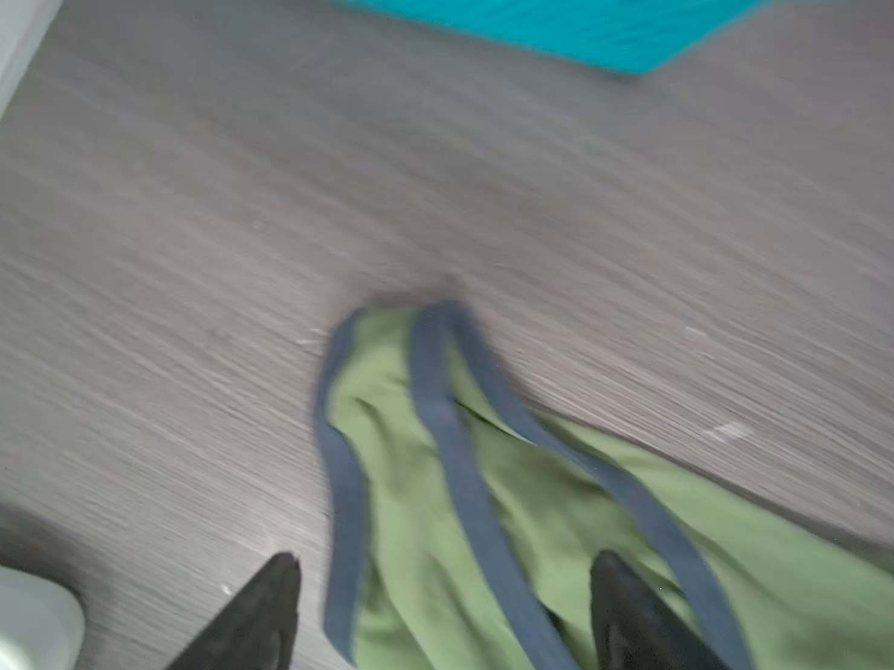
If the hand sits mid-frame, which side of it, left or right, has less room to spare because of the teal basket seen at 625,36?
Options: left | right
right
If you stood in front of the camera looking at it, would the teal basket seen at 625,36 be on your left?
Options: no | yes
yes
